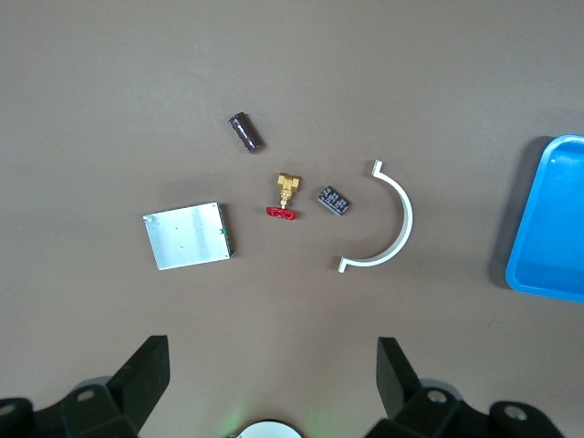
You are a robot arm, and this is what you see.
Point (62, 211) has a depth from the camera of 63.4 cm.
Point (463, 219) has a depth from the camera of 60.2 cm.
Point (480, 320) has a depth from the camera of 64.0 cm.
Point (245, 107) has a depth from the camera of 58.1 cm.
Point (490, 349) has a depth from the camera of 65.1 cm.
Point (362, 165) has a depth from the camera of 59.2 cm.
